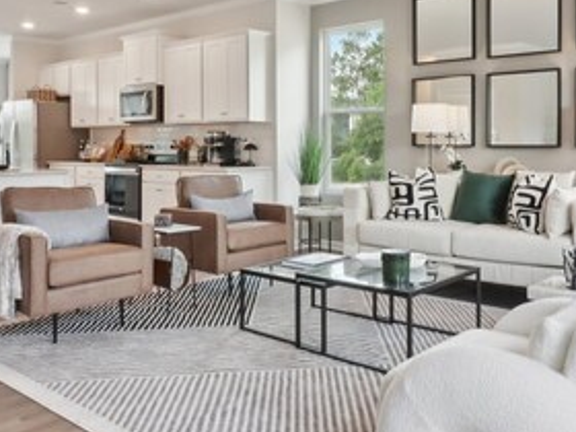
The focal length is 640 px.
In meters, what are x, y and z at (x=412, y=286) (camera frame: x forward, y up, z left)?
(3.10, -0.34, -0.61)

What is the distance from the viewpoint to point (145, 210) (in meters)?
7.18

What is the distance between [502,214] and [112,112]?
5365 millimetres

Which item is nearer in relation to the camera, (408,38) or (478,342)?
(478,342)

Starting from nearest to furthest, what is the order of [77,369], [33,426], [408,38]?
[33,426] → [77,369] → [408,38]

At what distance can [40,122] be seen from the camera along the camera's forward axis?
28.9 ft

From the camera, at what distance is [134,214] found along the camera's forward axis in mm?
7379

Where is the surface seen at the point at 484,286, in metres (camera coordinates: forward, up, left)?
(4.75, -0.53, -1.48)

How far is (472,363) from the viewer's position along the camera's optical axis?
161cm

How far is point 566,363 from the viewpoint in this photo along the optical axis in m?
1.54

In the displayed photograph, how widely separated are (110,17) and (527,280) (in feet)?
19.4

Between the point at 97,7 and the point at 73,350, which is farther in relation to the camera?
the point at 97,7

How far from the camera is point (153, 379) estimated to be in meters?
3.12

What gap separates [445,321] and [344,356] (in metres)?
0.89

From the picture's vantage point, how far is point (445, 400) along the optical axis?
1.64m

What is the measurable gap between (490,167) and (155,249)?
113 inches

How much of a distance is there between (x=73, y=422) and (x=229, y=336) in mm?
1195

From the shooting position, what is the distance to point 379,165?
20.3 feet

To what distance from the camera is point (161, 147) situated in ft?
25.6

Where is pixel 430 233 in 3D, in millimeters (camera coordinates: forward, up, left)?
(4646, -122, -1057)

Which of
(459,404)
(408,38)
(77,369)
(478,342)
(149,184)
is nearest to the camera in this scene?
(459,404)

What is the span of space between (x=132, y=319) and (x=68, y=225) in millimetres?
696

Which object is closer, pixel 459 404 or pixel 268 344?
pixel 459 404
